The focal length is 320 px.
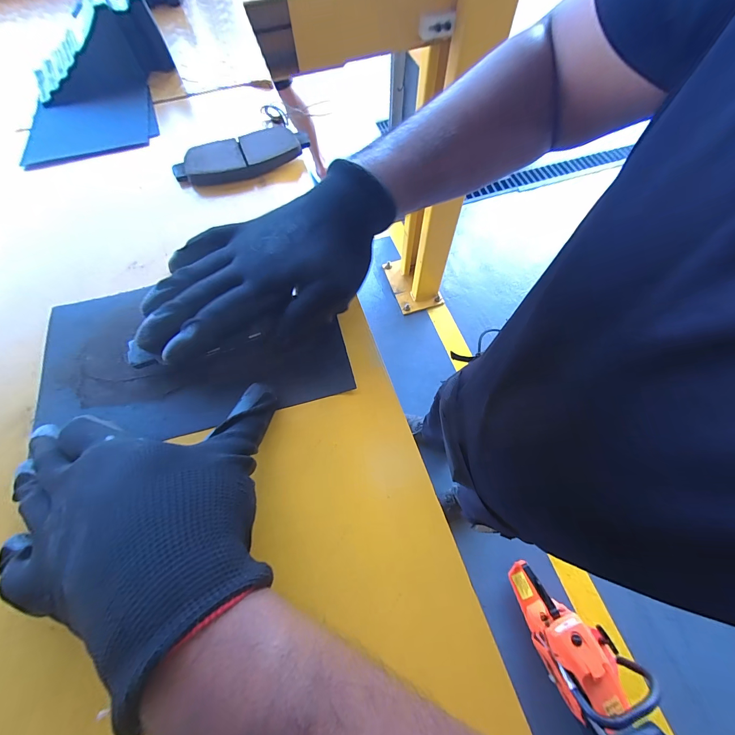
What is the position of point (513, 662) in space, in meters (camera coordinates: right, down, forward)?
(0.516, 1.038, 1.125)

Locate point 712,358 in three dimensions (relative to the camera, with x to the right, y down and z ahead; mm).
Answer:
(162, -4, 150)

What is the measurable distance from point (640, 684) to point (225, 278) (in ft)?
5.338

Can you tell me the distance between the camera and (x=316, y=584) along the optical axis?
0.167 meters

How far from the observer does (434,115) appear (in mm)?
250

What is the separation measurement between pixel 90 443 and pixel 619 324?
0.312 metres

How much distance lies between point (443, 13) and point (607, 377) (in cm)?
103.1

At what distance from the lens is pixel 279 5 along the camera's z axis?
68.5 centimetres

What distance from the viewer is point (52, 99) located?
1.341 ft

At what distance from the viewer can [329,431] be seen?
0.222m

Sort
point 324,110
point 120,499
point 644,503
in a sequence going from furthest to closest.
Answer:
point 324,110, point 644,503, point 120,499

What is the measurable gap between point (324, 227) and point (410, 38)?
978 millimetres

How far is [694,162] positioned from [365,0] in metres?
0.950

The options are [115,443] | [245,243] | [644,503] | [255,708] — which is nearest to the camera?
[255,708]

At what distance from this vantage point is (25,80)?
2.027 feet

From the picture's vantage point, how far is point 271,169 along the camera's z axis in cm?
33.7

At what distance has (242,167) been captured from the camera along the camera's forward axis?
32.4 centimetres

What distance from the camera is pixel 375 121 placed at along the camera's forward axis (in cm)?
235.4

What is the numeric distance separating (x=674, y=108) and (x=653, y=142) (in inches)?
0.66

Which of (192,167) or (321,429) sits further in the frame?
(192,167)

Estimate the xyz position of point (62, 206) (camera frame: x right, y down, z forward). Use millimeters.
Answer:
(-679, -357, 710)

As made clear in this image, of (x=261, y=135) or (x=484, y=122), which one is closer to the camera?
(x=484, y=122)

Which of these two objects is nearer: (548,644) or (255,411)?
(255,411)
